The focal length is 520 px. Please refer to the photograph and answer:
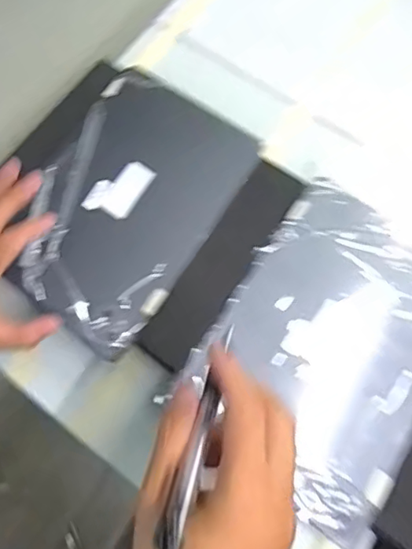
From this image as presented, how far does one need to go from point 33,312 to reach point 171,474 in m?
0.198

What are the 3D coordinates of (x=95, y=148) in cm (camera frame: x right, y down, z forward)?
(-10.8, -12.2, 48.5)

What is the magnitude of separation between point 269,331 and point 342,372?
0.066 m

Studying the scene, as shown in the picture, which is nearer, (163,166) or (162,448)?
(162,448)

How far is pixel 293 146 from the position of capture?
0.568 metres

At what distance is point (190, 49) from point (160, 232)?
24.6 cm

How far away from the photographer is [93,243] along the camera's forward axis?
47.2cm

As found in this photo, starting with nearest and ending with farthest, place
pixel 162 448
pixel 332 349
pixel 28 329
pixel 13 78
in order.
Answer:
pixel 162 448 → pixel 28 329 → pixel 332 349 → pixel 13 78

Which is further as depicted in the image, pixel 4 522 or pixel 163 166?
pixel 4 522

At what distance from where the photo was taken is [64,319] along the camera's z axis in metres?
0.446

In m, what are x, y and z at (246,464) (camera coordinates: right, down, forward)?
(0.017, 0.092, 0.302)

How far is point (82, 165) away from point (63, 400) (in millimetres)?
210

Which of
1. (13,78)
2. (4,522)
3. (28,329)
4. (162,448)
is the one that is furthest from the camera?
(13,78)

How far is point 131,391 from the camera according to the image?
484 mm

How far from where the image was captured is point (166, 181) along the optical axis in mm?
495

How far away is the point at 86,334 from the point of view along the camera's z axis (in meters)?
0.452

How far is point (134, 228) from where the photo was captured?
1.581 feet

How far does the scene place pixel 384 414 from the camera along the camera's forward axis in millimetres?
481

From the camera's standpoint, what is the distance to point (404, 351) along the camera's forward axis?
495 millimetres

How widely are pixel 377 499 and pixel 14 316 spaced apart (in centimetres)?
31.0

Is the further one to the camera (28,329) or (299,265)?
(299,265)

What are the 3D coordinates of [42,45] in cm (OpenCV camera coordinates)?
(-52.5, -73.3, 151.2)

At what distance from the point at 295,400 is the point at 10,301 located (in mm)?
247
